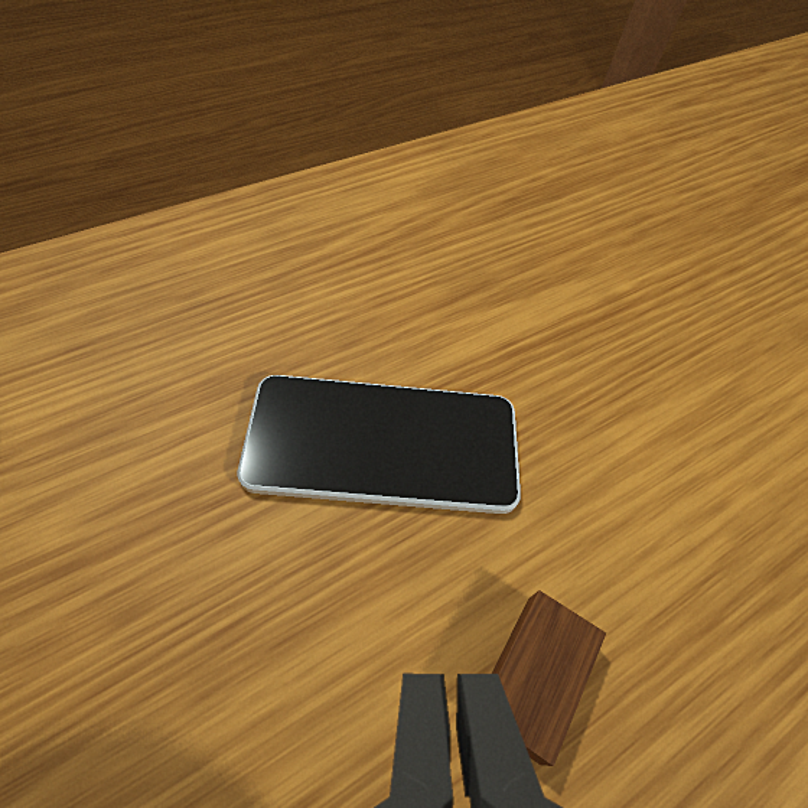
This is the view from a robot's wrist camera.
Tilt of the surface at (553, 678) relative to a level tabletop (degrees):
0
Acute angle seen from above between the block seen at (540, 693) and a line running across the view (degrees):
57
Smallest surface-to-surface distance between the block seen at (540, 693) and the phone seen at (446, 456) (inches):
2
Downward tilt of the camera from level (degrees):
57
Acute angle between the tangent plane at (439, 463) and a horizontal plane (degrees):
0
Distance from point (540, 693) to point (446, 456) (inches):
5
